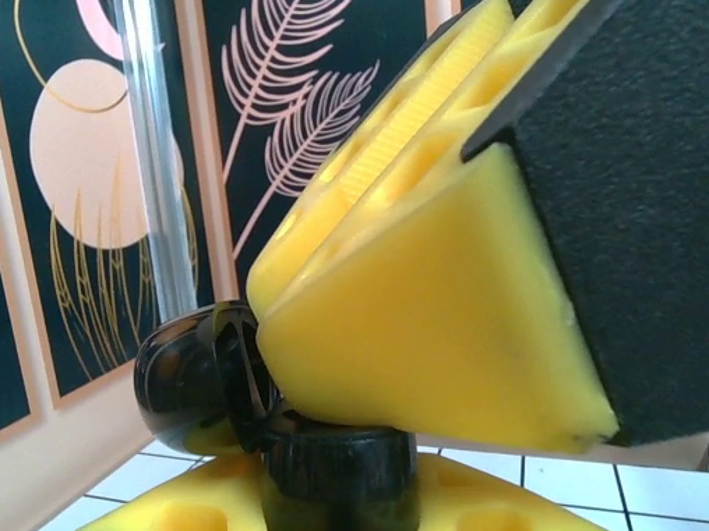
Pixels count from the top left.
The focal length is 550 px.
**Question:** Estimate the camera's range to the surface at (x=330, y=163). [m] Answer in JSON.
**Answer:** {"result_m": 0.099}

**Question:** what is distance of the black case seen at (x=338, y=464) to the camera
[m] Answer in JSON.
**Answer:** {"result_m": 0.066}

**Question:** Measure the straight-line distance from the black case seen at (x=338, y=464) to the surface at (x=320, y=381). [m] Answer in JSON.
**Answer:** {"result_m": 0.010}

